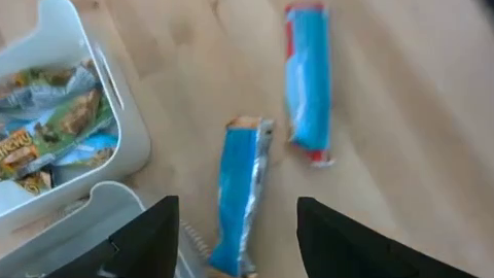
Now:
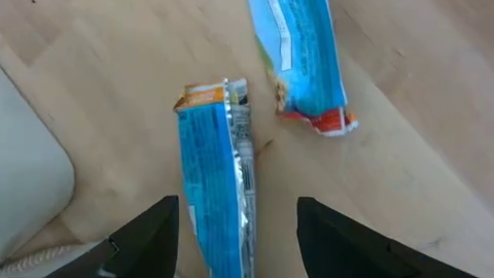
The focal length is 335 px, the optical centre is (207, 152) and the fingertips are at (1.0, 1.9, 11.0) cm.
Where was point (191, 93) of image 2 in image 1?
[239, 119]
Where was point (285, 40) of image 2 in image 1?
[300, 103]
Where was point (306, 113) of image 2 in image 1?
[303, 147]
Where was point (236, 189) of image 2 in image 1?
[252, 180]
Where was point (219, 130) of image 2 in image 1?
[250, 146]
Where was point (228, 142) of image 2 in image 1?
[254, 154]
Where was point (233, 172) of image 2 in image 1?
[251, 173]
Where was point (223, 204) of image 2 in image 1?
[240, 190]
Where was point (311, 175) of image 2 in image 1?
[299, 187]
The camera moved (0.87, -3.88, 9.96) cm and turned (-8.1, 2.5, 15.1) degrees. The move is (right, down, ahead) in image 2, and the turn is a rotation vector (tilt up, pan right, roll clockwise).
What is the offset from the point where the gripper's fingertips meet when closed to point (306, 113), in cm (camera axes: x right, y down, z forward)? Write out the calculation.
In image 1: (303, 147)
Lens distortion: small
With the camera's turn undone = (303, 147) rotated by (8.1, -2.5, -15.1) degrees = (278, 77)
Disparity in y = 77 − 113 = -36 px
Pixels from centre = 77 − 152 = -75 px
Depth = (focal length × move down − pixels from centre × move ahead) / disparity = (335 × (-3.88) − (-75) × 9.96) / (-36) = (-1299.8 − (-747)) / (-36) = -552.8 / (-36) = 15.4 cm
Right of the camera = (x − centre x) × depth / focal length = (306 − 207) × 15.4 / 335 = 4.6 cm
Down from the camera = (y − centre y) × depth / focal length = (113 − 152) × 15.4 / 335 = -1.8 cm
From the fingertips = (right, down, depth) − fingertips = (4.6, -1.8, 15.4) − (1.0, 1.9, 11.0) = (3.6, -3.7, 4.4) cm
Between the fingers? no
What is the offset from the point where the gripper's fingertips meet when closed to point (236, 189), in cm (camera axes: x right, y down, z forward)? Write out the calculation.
In image 1: (252, 180)
Lens distortion: small
With the camera's turn undone = (252, 180) rotated by (8.1, -2.5, -15.1) degrees = (237, 122)
Disparity in y = 122 − 189 = -67 px
Pixels from centre = 122 − 152 = -30 px
Depth = (focal length × move down − pixels from centre × move ahead) / disparity = (335 × (-3.88) − (-30) × 9.96) / (-67) = (-1299.8 − (-298.8)) / (-67) = -1001 / (-67) = 14.9 cm
Right of the camera = (x − centre x) × depth / focal length = (236 − 207) × 14.9 / 335 = 1.3 cm
Down from the camera = (y − centre y) × depth / focal length = (189 − 152) × 14.9 / 335 = 1.6 cm
From the fingertips = (right, down, depth) − fingertips = (1.3, 1.6, 14.9) − (1.0, 1.9, 11.0) = (0.3, -0.3, 3.9) cm
Between the fingers? no
